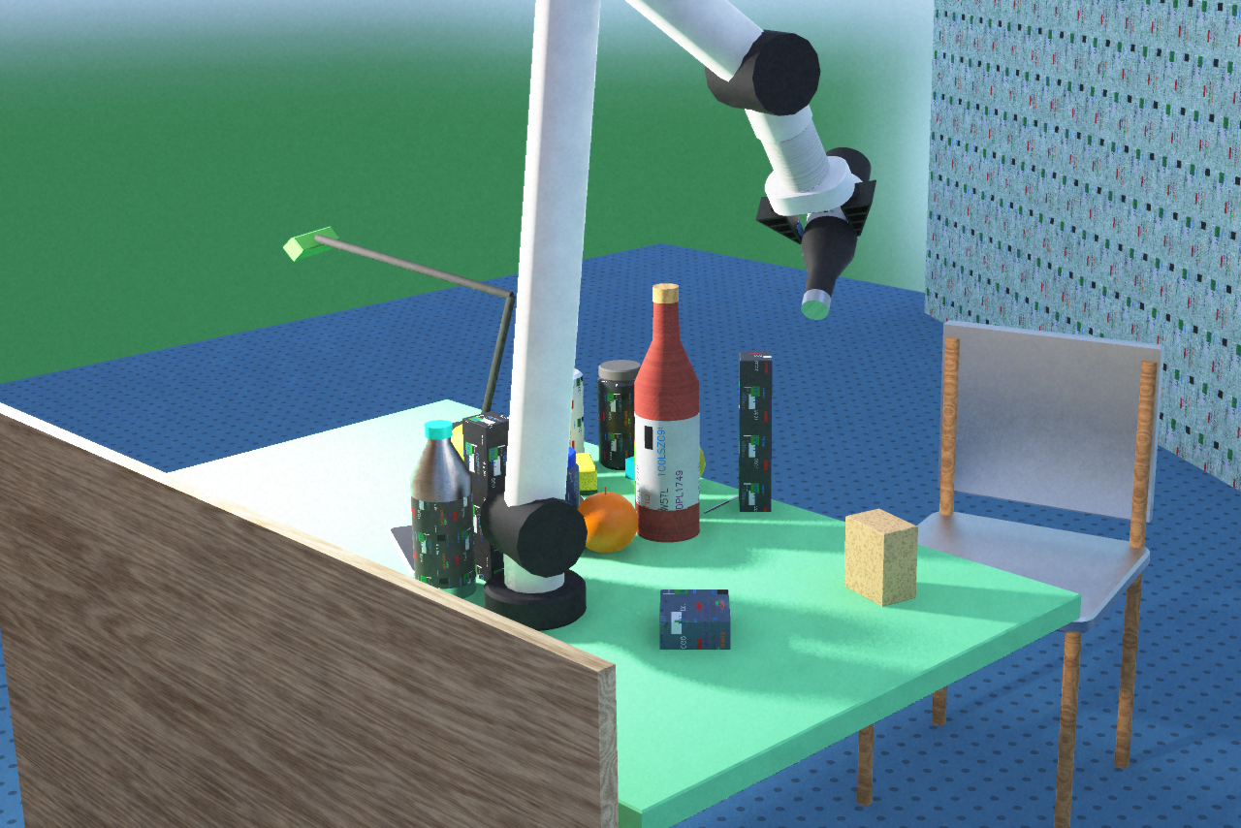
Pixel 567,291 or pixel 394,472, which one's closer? Pixel 567,291
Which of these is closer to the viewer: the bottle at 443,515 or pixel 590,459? The bottle at 443,515
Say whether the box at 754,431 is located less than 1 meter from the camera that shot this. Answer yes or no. No
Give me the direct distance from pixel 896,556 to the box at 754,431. 0.33 meters
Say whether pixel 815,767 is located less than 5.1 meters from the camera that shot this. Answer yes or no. Yes
